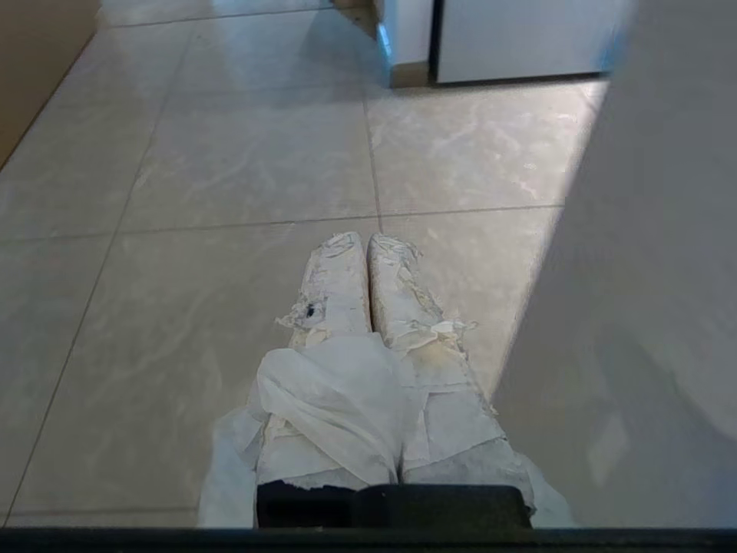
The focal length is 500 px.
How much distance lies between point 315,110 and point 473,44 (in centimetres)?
48.0

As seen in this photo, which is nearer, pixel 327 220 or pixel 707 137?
pixel 707 137

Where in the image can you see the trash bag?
(327, 392)

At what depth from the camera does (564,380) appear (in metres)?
0.327

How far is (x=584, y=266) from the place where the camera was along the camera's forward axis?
11.51 inches

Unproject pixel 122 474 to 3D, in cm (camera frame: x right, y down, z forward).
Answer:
(-38.7, 31.1, 74.2)

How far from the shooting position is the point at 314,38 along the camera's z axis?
178.8cm

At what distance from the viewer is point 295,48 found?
1744 mm

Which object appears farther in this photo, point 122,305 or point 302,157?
point 302,157

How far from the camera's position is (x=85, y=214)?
3.790ft

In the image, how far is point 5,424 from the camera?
79.1 centimetres

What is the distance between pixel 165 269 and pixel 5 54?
0.912 meters

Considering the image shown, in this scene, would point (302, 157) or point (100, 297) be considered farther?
point (302, 157)

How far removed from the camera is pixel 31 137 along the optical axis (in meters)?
1.395

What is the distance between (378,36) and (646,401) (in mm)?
1758

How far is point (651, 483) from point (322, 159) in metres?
1.157

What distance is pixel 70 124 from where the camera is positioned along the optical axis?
4.698 ft

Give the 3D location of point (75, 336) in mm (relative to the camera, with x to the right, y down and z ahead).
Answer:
(-572, 117, 915)
